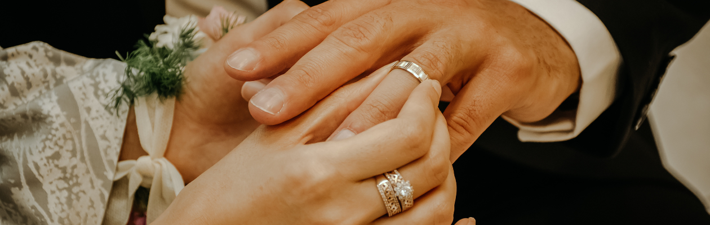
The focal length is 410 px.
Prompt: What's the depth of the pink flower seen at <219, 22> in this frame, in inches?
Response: 9.5

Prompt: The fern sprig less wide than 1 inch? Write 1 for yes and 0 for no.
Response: 0

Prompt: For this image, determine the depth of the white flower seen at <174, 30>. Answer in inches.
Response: 9.3

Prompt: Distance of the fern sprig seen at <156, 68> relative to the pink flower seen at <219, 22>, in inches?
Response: 1.9

